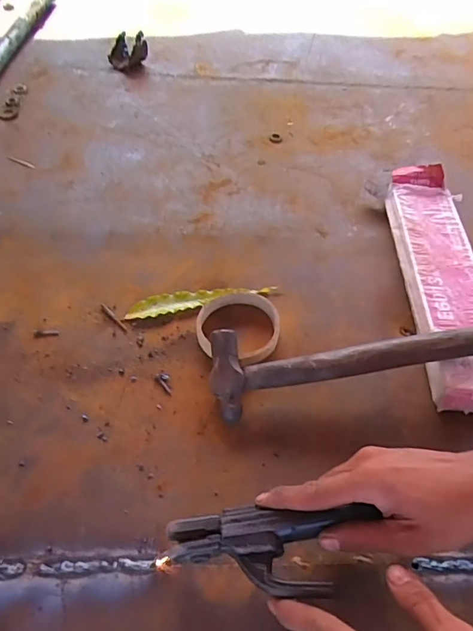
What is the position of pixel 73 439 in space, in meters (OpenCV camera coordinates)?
(-0.152, 0.115, 0.424)

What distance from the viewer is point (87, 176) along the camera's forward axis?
2.084ft

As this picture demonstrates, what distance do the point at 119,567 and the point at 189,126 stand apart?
621 mm

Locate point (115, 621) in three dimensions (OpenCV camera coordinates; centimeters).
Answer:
(-8.9, 22.6, 33.8)

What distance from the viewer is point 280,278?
1.807ft

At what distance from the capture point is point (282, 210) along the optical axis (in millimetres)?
621

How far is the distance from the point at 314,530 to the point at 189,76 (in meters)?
0.771

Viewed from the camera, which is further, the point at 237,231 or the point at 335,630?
the point at 237,231

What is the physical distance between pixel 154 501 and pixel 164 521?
1.9 cm

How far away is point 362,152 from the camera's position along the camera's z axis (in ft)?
2.349

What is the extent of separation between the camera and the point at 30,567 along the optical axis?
0.353 m

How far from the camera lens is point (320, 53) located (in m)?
0.885

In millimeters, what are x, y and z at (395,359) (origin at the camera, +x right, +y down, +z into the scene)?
(152, 42, 436)

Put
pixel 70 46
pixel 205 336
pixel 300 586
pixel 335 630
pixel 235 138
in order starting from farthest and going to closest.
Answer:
pixel 70 46
pixel 235 138
pixel 205 336
pixel 300 586
pixel 335 630

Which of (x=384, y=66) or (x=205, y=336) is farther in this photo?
(x=384, y=66)

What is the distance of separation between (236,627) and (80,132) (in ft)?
2.175

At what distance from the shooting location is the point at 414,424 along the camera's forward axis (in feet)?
1.463

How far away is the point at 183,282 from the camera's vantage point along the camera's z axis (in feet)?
1.776

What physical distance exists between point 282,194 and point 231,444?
0.367 metres

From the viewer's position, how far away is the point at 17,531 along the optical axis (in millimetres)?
371

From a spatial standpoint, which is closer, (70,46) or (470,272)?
(470,272)

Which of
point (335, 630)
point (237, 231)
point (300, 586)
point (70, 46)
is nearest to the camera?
point (335, 630)

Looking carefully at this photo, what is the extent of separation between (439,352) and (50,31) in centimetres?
152.0
